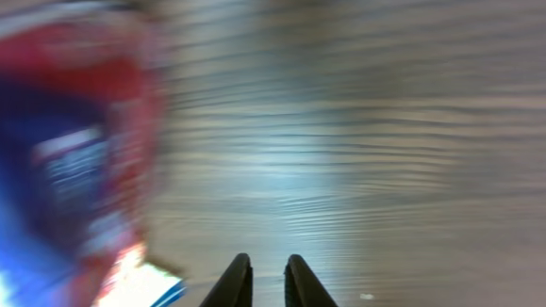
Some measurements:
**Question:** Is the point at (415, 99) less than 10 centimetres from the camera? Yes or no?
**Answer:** No.

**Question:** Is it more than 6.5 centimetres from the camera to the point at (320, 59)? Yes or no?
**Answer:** Yes.

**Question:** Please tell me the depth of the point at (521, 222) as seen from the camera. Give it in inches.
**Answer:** It's about 8.4 inches away.

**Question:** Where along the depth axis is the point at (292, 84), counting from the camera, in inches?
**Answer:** Roughly 6.6 inches from the viewpoint.

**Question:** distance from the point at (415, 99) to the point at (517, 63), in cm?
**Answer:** Around 4.8 centimetres, point to point.

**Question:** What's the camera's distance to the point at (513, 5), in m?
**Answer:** About 0.139 metres from the camera.

